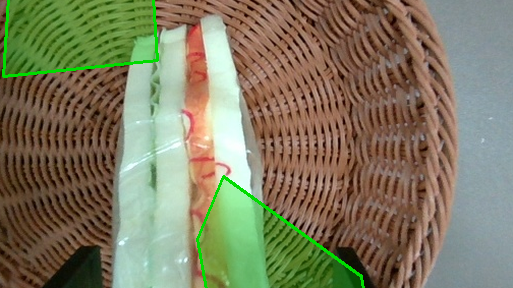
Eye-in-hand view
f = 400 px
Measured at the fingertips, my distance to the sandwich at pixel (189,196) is 0.04 m.
